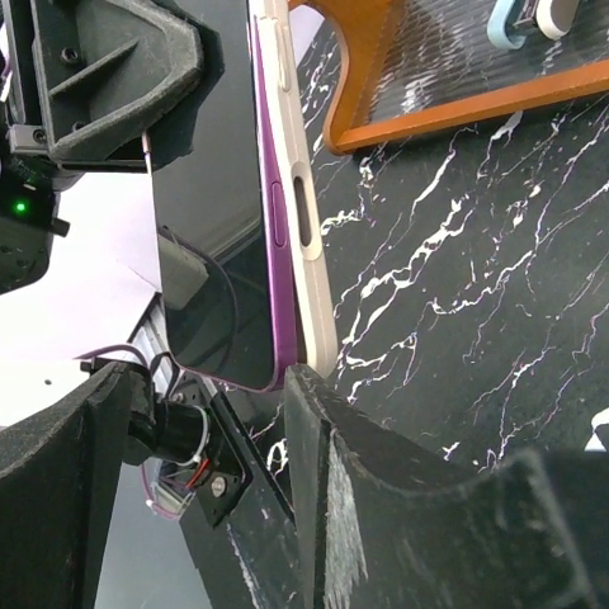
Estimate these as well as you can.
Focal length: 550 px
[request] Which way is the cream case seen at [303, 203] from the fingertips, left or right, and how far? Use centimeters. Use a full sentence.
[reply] To line the gripper up with the cream case seen at [303, 203], it needs to move 2.8 centimeters to the right.
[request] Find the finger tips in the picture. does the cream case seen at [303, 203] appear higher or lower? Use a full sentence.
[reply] The cream case seen at [303, 203] is higher in the picture.
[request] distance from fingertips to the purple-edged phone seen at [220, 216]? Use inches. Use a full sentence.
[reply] The separation between the fingertips and the purple-edged phone seen at [220, 216] measures 1.9 inches.
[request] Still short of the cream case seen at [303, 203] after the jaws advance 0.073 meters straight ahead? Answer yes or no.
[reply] no
